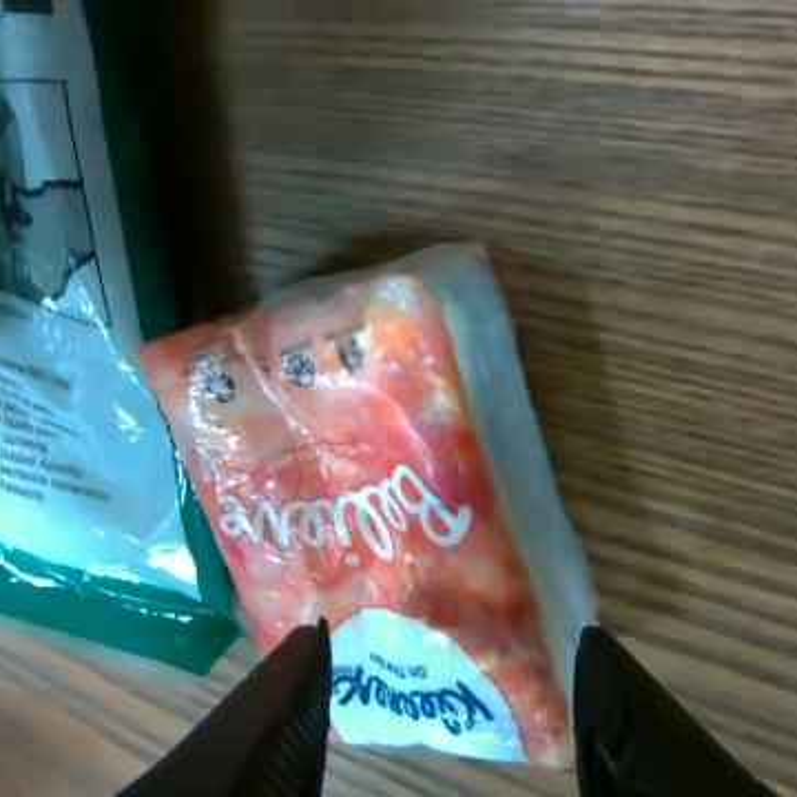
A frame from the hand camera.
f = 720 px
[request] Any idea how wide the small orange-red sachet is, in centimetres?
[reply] 5.4 cm
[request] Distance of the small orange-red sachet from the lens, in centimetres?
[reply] 10.0 cm
